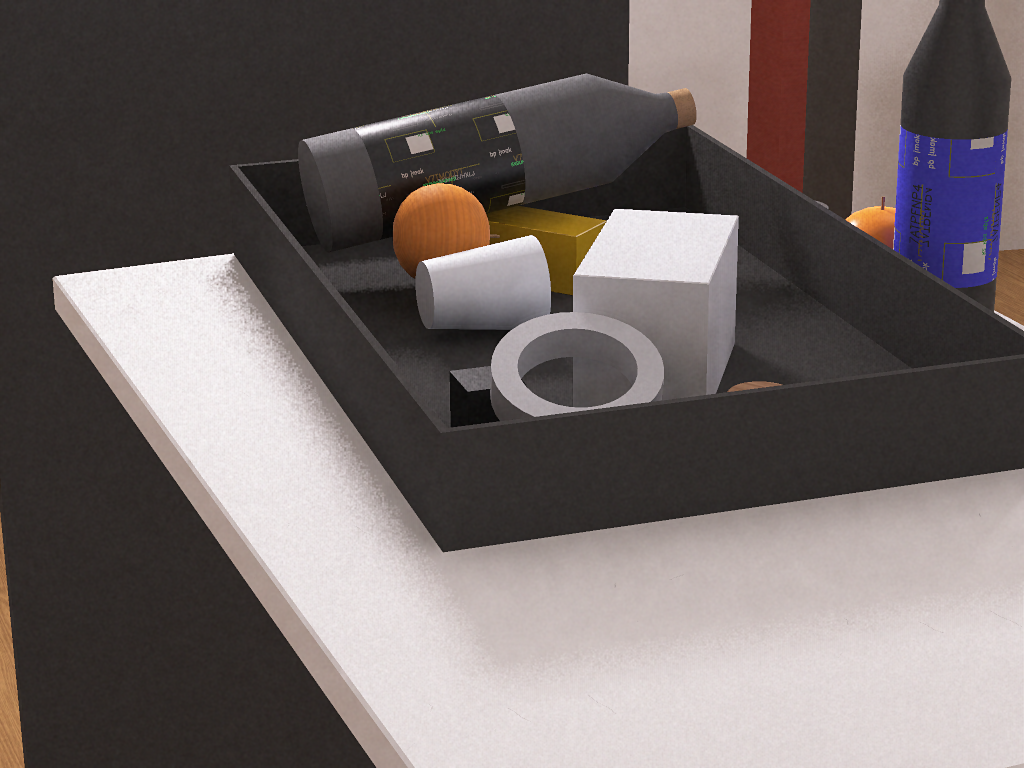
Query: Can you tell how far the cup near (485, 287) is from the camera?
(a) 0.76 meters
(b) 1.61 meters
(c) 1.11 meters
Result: b
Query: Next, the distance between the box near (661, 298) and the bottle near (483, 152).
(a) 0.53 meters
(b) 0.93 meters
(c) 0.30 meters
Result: c
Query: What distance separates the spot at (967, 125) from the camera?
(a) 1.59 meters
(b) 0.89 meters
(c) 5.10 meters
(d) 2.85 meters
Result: a
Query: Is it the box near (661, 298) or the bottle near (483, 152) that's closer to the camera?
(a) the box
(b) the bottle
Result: a
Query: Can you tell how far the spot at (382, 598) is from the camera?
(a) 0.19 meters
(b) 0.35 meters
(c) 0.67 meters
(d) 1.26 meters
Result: d
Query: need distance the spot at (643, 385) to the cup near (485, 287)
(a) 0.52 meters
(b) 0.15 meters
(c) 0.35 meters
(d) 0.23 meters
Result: d
